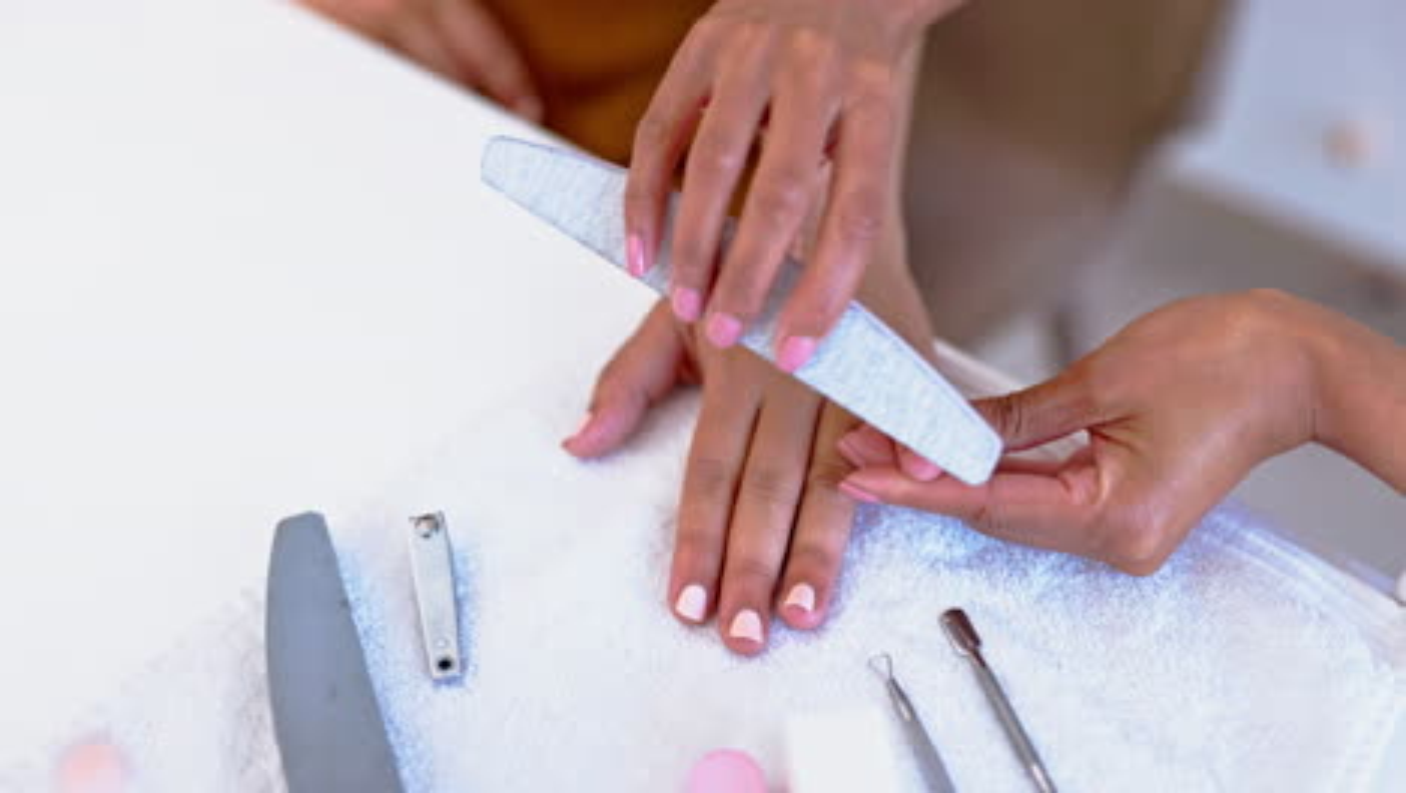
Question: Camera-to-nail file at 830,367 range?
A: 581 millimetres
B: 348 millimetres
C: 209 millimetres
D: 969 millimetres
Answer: A

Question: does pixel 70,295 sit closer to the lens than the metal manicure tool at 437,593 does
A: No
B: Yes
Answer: A

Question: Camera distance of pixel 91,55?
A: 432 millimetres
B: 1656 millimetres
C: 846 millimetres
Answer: C

